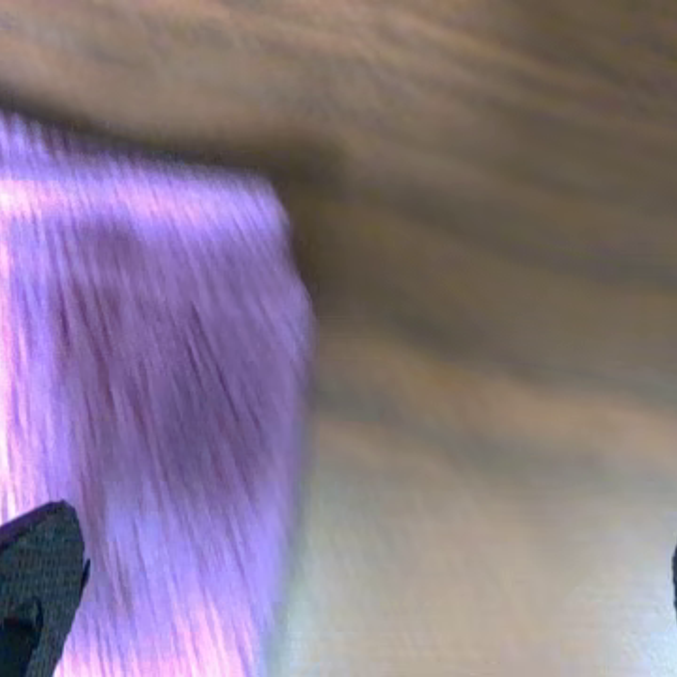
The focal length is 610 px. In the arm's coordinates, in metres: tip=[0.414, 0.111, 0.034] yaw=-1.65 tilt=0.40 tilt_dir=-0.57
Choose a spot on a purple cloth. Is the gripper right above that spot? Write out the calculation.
Purple cloth: at (47, 320)
Where the gripper would land: (337, 478)
Offset right in the image ≈ -0.058 m
Offset up in the image ≈ 0.036 m
Image right, in the arm's axes = (cos(yaw), sin(yaw)) = (cos(-1.65), sin(-1.65)) = (-0.079, -0.997)
Image up, in the arm's axes = (-sin(yaw), cos(yaw)) = (0.997, -0.079)
Move = offset right · image right + offset up · image up = -0.058 · (-0.079, -0.997) + 0.036 · (0.997, -0.079) = (0.040, 0.055) m
Goal = tip + move = (0.414, 0.111) + (0.040, 0.055) = (0.454, 0.166) m
Distance to move = √(0.040² + 0.055²) = 0.068 m
Lined up (within 0.02 m)? 0.068 ≥ 0.02, so no
